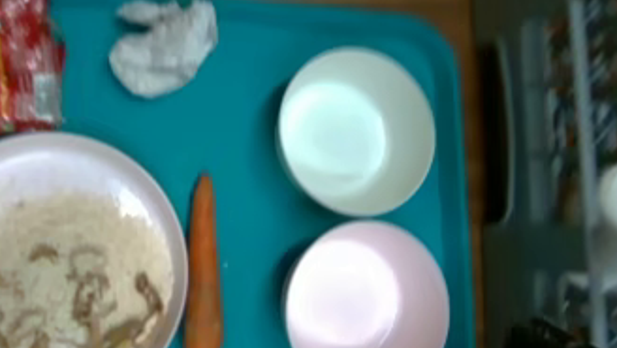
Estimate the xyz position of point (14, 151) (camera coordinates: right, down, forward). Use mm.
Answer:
(-195, -14, 381)

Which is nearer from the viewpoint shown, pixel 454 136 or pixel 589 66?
pixel 454 136

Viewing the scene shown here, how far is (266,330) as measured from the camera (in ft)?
1.483

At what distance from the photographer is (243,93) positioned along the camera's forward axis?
0.464 metres

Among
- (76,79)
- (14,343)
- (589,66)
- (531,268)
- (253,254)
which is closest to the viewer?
(14,343)

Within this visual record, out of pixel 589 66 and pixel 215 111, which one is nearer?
pixel 215 111

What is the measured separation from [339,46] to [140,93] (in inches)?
6.71

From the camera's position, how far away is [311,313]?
44.9cm

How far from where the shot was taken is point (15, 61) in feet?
1.256

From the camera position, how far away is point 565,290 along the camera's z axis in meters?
0.455

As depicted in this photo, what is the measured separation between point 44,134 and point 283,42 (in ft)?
0.650

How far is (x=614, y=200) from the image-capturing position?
0.439m

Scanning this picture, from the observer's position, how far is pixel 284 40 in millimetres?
481

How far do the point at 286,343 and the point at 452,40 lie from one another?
0.944 ft

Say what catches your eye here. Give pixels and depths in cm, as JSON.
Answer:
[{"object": "red wrapper", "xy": [14, 44], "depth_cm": 38.2}]

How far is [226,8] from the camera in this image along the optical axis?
0.456 metres

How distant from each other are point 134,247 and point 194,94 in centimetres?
12.1

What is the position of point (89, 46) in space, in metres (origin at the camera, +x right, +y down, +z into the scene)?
(-0.160, -0.093, 0.425)
